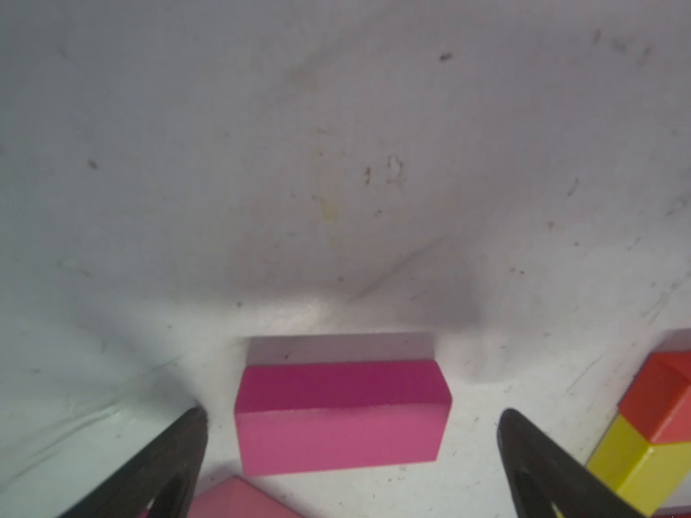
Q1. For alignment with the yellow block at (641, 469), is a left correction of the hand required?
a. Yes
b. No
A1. b

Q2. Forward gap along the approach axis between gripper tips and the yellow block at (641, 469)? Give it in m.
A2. 0.005 metres.

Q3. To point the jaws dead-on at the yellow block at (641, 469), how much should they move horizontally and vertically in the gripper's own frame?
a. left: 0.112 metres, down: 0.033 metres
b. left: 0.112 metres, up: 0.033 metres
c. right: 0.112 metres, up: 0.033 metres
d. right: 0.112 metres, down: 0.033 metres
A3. d

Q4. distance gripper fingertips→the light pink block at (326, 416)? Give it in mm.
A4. 20 millimetres.

